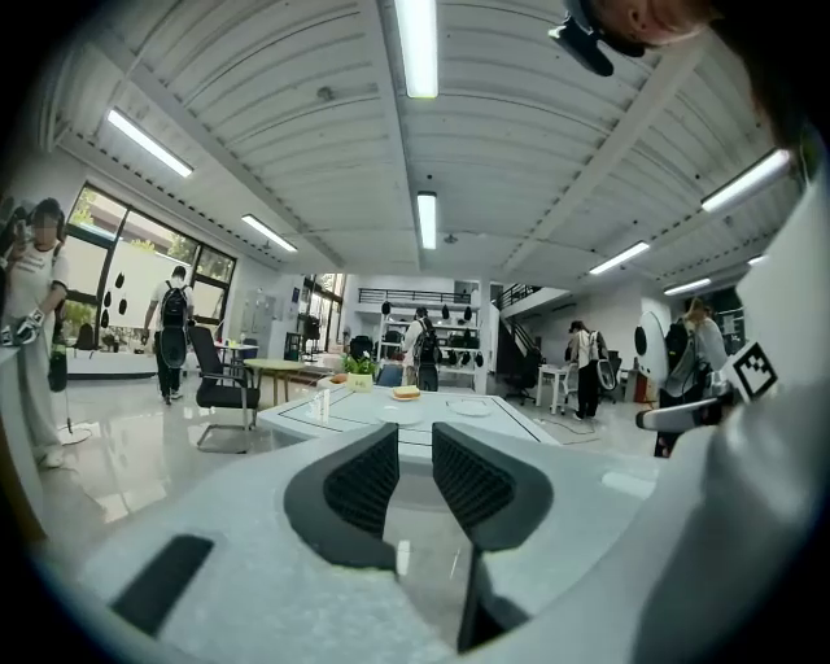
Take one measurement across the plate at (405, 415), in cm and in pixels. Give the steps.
Actual span ≈ 14.2 cm
Opposite edges: (376, 413), (422, 417)
Apparent span = √((422 - 376)² + (417 - 413)²) = 46 px
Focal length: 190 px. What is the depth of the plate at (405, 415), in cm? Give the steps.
Distance from the camera = focal length · actual span / apparent span = 190 · 14.2 / 46 = 58.7 cm
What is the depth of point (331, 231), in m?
3.047
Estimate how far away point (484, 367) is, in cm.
384.9
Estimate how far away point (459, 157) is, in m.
1.591
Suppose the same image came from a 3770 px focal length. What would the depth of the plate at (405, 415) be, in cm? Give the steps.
Distance from the camera = focal length · actual span / apparent span = 3770 · 14.2 / 46 = 1163.8 cm
